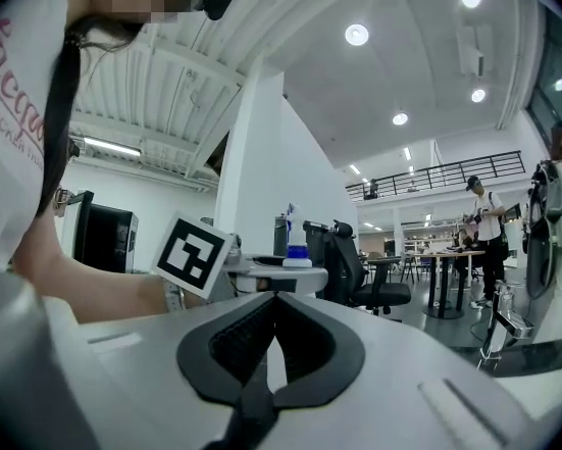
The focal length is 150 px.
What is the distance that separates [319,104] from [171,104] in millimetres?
4227

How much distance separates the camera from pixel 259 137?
0.785 meters

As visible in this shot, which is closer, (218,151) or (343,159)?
(218,151)

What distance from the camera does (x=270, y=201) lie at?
806 millimetres

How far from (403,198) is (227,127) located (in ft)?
17.003

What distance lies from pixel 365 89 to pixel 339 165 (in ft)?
13.710

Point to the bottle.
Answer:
[297,243]

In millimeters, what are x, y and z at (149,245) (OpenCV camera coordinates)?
(-3155, 502, 3020)

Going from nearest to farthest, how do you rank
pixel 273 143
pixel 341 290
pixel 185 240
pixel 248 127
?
pixel 185 240 → pixel 248 127 → pixel 273 143 → pixel 341 290

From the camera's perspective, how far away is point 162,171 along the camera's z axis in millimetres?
3179

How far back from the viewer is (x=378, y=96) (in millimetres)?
3241

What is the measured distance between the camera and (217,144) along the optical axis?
2.113 metres

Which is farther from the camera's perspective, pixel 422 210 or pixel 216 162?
pixel 422 210

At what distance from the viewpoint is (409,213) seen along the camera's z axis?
4.559 meters

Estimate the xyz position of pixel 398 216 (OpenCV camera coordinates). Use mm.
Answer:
(3892, -259, 4393)

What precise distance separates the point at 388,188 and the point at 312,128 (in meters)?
3.638

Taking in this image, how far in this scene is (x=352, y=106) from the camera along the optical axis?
384.1cm

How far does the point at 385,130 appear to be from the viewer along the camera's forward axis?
4429 mm
